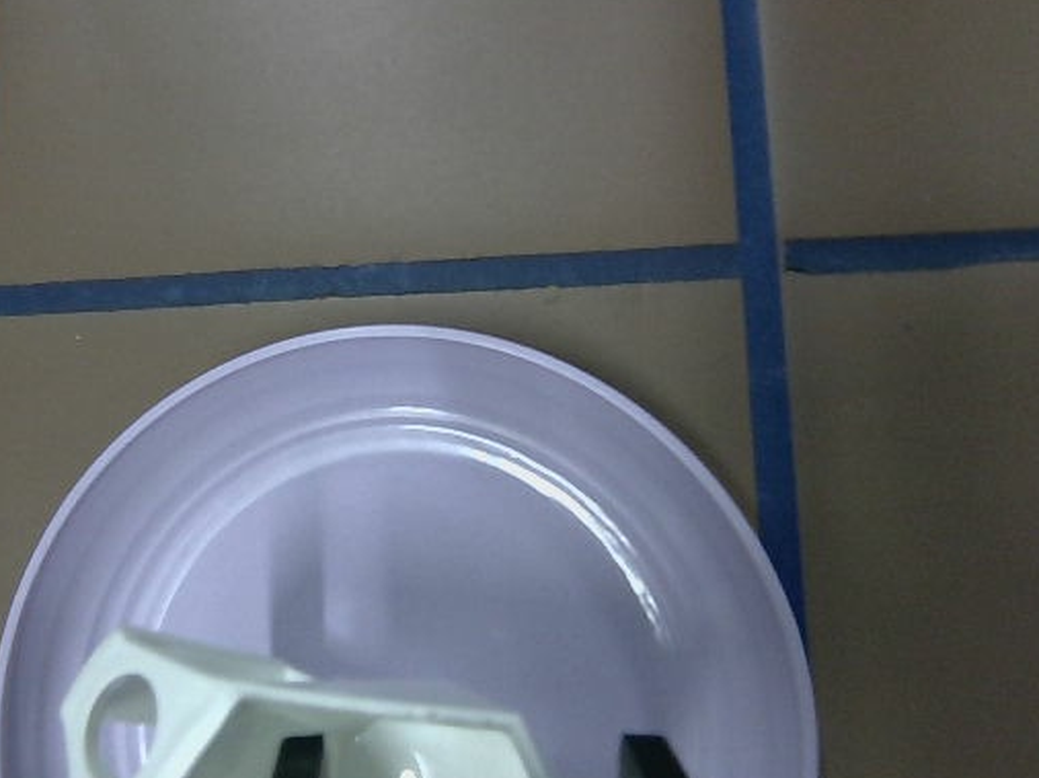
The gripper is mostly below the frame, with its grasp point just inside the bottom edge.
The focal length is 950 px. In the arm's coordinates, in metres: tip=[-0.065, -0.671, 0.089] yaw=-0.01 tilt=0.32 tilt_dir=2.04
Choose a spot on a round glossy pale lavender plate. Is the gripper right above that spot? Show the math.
Round glossy pale lavender plate: pixel (393, 501)
Where the gripper would land: (493, 751)
Gap right in the image ≈ -0.030 m
Gap up in the image ≈ 0.056 m
Image right, in the arm's axes = (cos(yaw), sin(yaw)) = (cos(-0.01), sin(-0.01)) = (1.000, -0.010)
Image up, in the arm's axes = (-sin(yaw), cos(yaw)) = (0.010, 1.000)
Move = gap right · image right + gap up · image up = -0.030 · (1.000, -0.010) + 0.056 · (0.010, 1.000) = (-0.029, 0.056) m
Target = tip + move = (-0.065, -0.671) + (-0.029, 0.056) = (-0.094, -0.615) m
Distance to move = √((-0.029)² + 0.056²) = 0.063 m
Lined up (within 0.02 m)? 0.063 ≥ 0.02, so no
